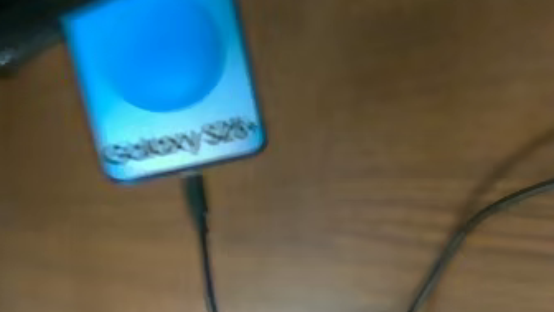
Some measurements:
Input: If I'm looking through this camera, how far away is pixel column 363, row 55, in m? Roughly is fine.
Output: Roughly 0.33 m.
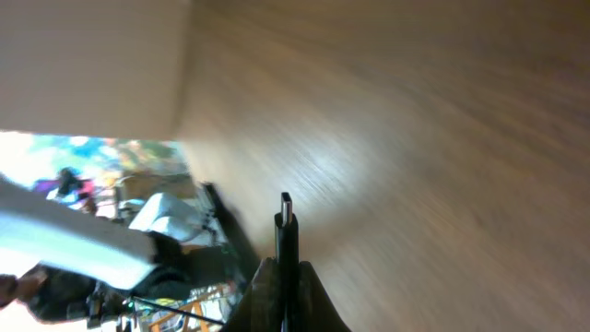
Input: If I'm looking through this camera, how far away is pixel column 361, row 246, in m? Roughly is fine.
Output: Roughly 0.28 m.
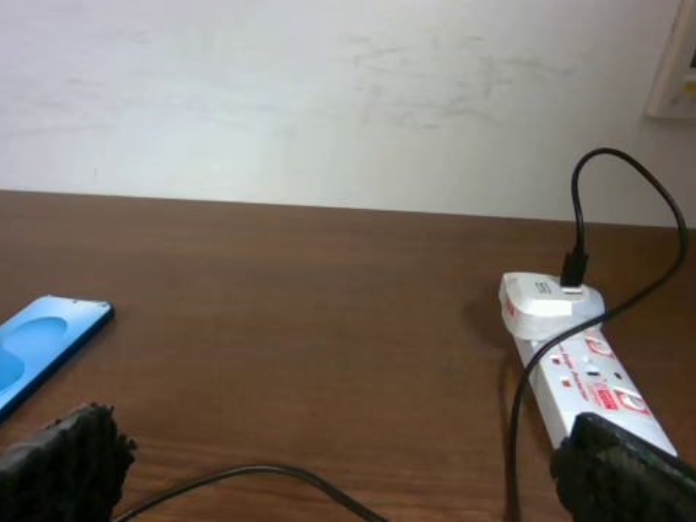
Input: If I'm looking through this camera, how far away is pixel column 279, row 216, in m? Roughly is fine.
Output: Roughly 0.60 m.
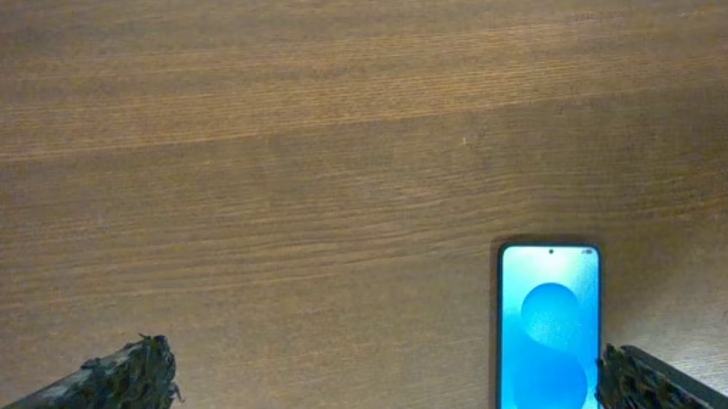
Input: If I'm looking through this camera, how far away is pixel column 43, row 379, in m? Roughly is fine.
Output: Roughly 0.33 m.
